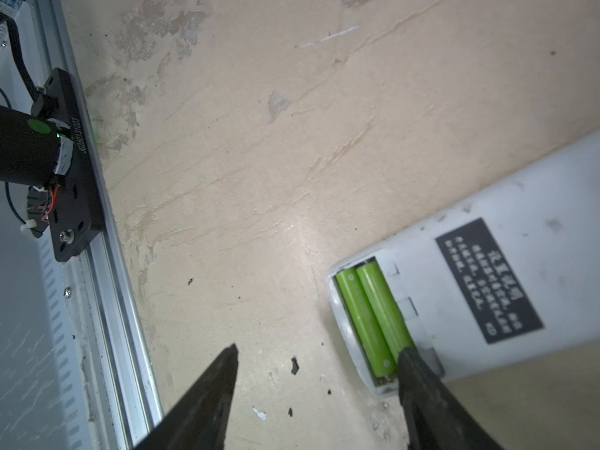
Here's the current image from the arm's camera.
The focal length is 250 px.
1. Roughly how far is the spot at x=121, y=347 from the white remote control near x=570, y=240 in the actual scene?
28.6 cm
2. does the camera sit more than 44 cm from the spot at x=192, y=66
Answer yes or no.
no
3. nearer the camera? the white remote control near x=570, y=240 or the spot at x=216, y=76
the white remote control near x=570, y=240
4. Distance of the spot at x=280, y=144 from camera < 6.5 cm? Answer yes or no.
no
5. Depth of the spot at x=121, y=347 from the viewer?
21.9 cm
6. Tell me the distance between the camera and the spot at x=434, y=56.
11.2 cm
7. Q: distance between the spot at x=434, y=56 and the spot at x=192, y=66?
17.1 cm
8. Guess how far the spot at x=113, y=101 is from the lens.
25.2 cm
